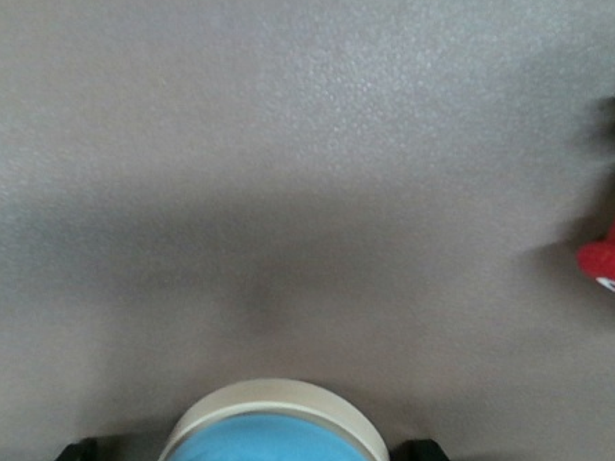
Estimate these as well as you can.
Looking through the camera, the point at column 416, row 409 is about 134 mm away.
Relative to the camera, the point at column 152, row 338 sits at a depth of 133 mm.
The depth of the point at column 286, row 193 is 127 mm.
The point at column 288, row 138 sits 125 mm from the camera.
